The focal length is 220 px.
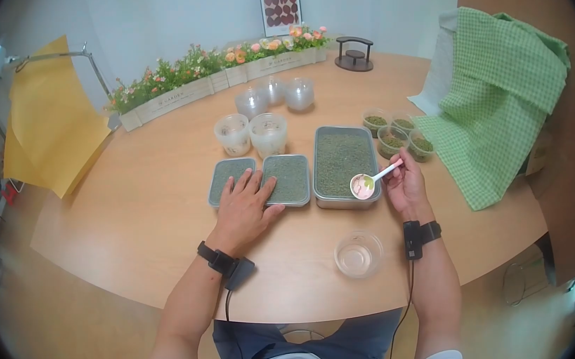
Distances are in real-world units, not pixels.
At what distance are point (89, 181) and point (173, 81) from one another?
50.5cm

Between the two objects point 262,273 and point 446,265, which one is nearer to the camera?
point 446,265

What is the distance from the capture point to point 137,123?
0.719 meters

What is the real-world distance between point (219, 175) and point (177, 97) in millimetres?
498

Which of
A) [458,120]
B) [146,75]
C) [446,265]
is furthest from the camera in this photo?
[146,75]

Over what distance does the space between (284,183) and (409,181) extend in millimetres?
275

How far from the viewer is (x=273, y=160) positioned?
1.689ft

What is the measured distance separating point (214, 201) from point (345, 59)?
884 millimetres

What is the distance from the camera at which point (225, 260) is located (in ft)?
1.146

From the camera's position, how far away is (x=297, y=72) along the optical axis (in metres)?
0.890

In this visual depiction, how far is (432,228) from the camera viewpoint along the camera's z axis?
12.86 inches

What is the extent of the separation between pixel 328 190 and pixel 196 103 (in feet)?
2.186

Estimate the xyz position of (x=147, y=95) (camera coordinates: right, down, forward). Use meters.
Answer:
(-0.547, -0.319, 0.664)

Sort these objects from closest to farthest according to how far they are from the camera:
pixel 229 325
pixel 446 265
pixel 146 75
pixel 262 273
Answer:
pixel 446 265 < pixel 262 273 < pixel 229 325 < pixel 146 75

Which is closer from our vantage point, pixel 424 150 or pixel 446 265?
pixel 446 265

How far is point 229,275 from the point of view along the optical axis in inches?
14.07

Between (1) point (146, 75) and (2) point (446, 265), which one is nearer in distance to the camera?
(2) point (446, 265)

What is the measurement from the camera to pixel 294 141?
64.4 centimetres

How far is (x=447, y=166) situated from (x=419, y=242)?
0.328 metres

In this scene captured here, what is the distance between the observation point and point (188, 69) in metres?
0.652

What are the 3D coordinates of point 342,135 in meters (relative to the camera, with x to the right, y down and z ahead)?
(0.145, -0.115, 0.545)

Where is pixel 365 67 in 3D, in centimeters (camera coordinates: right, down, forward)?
(38.9, -55.3, 91.9)

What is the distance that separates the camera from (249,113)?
64.3 cm
